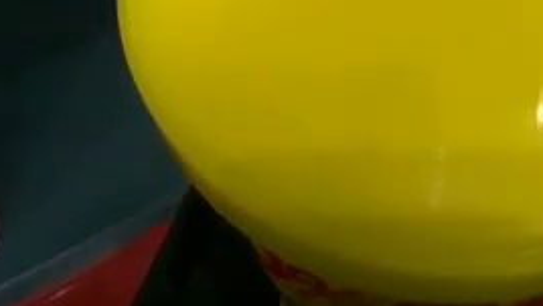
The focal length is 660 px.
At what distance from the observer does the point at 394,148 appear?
2.23 inches

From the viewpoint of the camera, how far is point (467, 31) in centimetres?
5.9

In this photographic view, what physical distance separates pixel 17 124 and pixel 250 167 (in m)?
0.330

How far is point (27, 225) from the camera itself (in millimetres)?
315

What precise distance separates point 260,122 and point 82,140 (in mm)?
306

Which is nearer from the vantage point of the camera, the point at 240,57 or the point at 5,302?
the point at 240,57

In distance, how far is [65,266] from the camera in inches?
11.81

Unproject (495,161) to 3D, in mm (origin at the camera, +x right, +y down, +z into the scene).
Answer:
(19, 1, 55)

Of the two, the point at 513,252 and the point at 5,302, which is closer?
the point at 513,252

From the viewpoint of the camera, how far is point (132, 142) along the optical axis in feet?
1.133

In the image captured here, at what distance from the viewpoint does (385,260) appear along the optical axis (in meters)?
0.055

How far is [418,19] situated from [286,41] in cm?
1.2

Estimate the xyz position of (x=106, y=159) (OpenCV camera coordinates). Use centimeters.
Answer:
(-8.0, 0.3, 33.9)

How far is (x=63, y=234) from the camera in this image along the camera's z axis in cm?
31.1

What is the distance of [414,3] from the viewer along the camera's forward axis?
0.060 metres

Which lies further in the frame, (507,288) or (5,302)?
(5,302)

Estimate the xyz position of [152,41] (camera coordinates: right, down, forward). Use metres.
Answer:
(-0.011, -0.010, 0.062)

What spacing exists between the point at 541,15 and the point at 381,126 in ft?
0.062

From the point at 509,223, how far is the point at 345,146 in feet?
0.050

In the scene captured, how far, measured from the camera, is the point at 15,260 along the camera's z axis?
304mm
